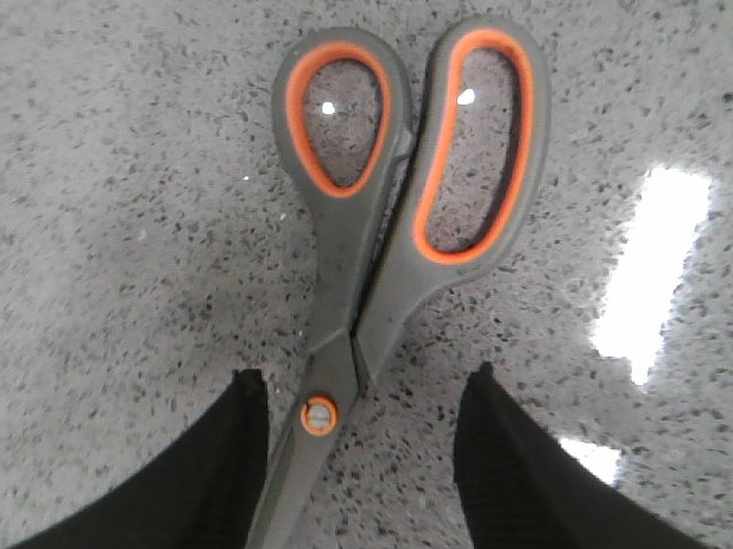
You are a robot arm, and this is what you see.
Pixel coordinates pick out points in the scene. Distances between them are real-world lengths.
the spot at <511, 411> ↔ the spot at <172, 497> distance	0.054 m
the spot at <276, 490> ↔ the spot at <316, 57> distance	0.125 m
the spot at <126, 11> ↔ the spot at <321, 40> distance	0.067 m
